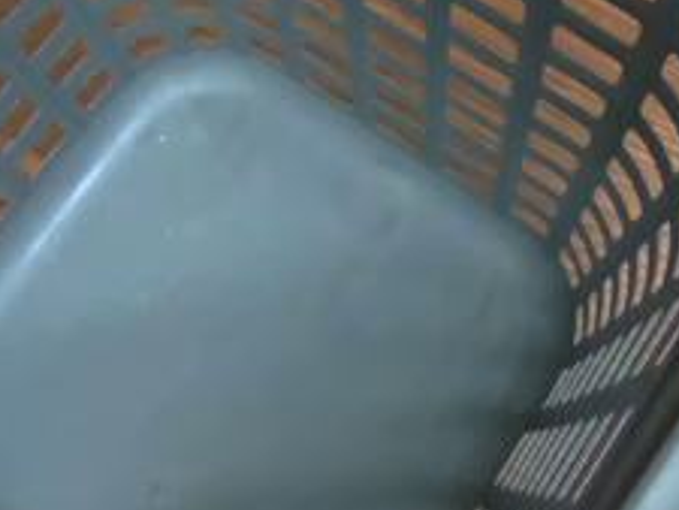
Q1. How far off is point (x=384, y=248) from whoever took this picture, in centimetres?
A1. 44.4 centimetres.

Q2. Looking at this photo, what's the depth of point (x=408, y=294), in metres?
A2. 0.437 metres.

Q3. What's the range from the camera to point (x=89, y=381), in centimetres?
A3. 44.6 centimetres.

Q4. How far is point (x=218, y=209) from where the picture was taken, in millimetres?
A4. 457 millimetres.

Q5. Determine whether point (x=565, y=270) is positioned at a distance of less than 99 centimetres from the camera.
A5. Yep.

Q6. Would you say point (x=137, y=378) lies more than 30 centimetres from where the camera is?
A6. Yep.

